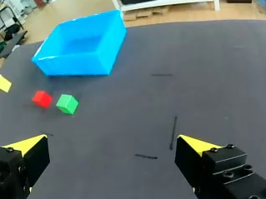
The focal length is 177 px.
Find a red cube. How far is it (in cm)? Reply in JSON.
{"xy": [42, 99], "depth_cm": 40.1}
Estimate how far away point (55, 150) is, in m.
0.320
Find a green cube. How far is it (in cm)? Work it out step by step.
Pixel: (66, 102)
Endpoints: (58, 99), (76, 109)
Size in the image = √((76 - 58)² + (109 - 99)²) = 21 px
Actual size ≈ 4.3 cm
Distance from the camera = focal length × actual size / size in the image = 177 × 4.3 / 21 = 36.2 cm
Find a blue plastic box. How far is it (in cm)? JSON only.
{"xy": [82, 46], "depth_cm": 52.8}
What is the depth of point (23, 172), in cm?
7.2
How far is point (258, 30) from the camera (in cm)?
31.2
